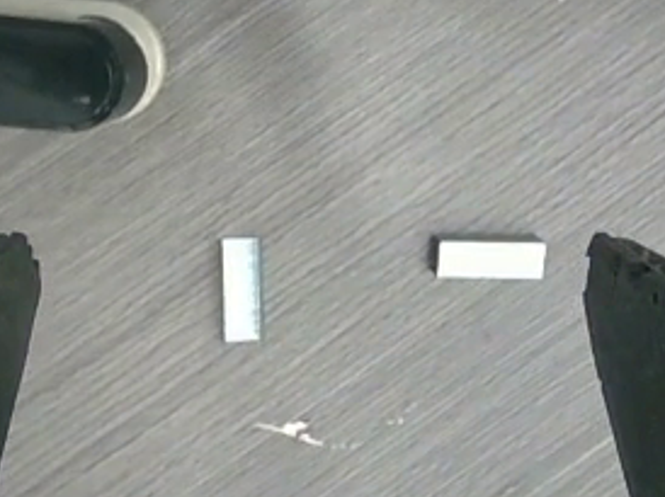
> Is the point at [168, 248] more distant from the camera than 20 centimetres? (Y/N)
Y.
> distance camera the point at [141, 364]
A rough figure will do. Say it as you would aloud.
Thirty-one centimetres.
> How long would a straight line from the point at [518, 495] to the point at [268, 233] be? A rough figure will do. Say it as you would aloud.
Thirteen centimetres.
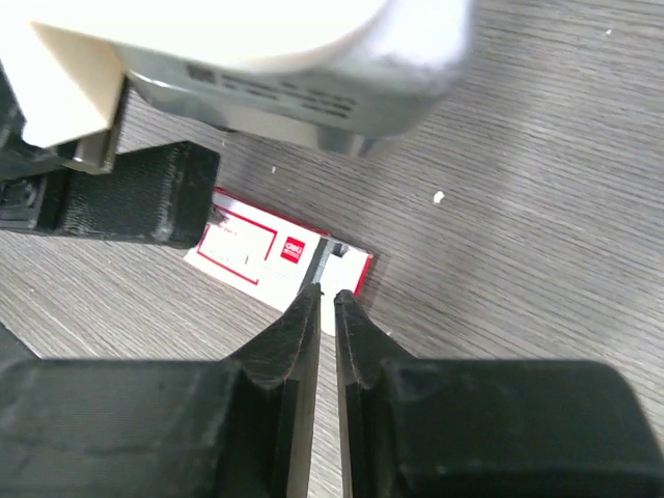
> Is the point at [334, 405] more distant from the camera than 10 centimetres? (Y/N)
Y.
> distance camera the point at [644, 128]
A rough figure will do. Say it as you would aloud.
Fourteen centimetres.
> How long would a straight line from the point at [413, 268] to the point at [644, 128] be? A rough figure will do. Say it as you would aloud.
Ten centimetres.
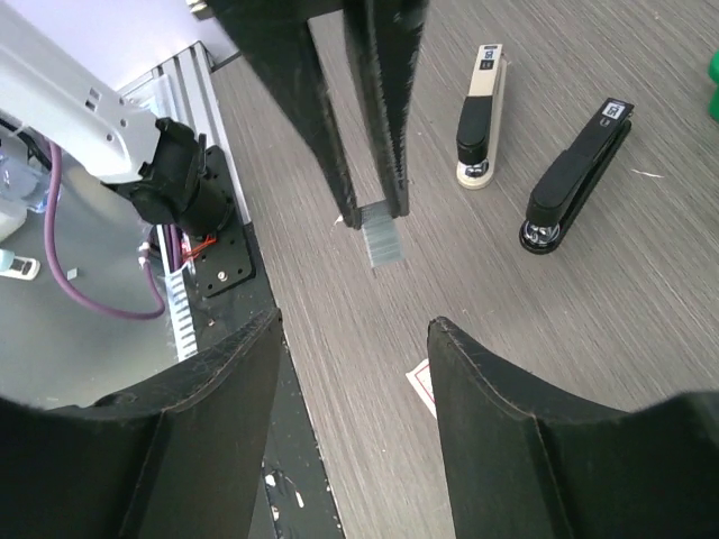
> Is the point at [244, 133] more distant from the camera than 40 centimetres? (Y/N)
Y.
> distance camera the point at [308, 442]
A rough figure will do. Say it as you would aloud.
Forty-one centimetres.
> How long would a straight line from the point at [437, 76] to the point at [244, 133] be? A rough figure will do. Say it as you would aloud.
Twenty-five centimetres.
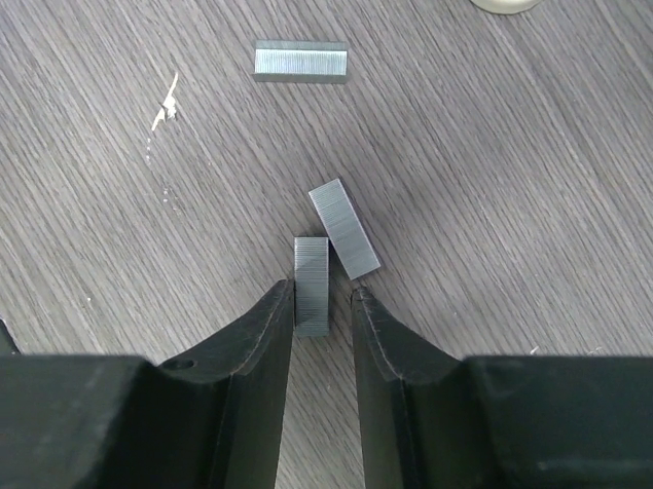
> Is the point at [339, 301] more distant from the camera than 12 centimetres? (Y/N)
Y.
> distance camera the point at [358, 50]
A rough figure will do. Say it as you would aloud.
Fifteen centimetres.
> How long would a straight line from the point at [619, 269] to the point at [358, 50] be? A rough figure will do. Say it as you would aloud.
Thirteen centimetres.
